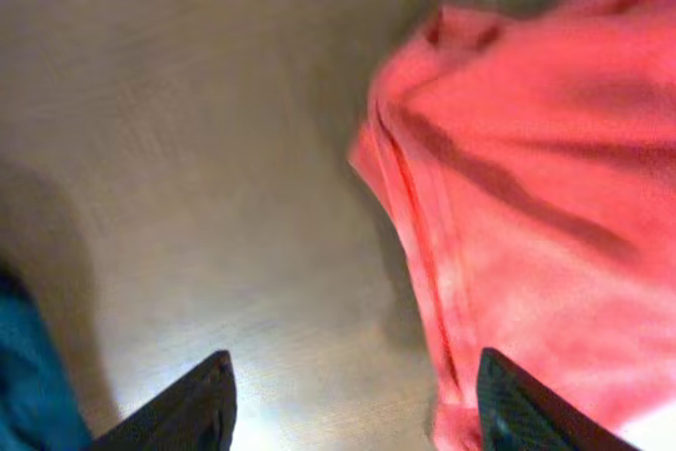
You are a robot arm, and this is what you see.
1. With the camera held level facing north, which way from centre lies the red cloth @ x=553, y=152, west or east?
East
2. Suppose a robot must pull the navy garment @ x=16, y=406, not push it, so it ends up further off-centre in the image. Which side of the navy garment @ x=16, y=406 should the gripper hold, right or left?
Left
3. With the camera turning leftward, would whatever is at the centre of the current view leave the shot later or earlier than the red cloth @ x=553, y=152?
Later
